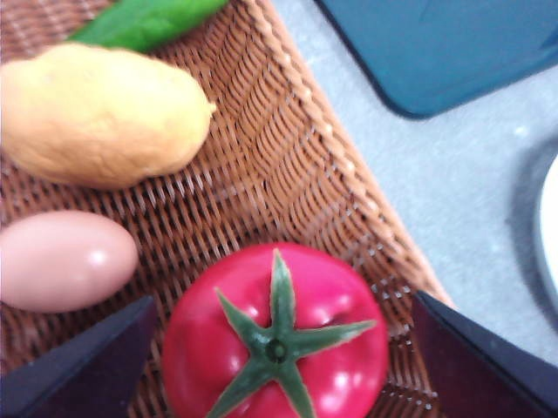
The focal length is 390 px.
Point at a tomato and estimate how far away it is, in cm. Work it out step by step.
Location: (207, 352)
Edges: (166, 330), (385, 330)
Size in pixels = 385 - 166 = 219 px
Physical size ≈ 7.7 cm
Distance = focal length × physical size / size in pixels = 390 × 7.7 / 219 = 13.7 cm
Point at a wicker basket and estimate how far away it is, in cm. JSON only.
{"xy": [277, 173], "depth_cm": 20.9}
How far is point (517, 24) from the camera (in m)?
0.30
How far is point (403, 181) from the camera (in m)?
0.24
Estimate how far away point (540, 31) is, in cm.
29.7
